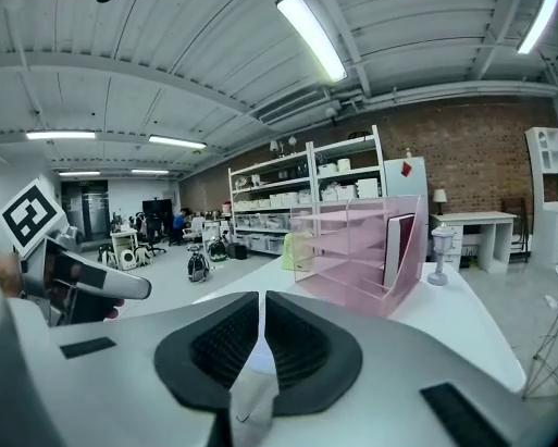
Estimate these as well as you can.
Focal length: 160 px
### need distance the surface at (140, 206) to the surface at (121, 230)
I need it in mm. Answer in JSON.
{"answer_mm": 1893}

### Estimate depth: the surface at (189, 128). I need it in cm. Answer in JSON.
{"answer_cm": 293.5}

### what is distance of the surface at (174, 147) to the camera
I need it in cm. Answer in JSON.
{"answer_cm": 361.0}

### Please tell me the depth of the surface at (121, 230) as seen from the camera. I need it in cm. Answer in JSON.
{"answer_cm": 302.2}

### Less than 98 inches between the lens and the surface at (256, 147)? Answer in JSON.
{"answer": false}

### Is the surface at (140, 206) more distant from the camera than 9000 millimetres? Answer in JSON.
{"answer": false}

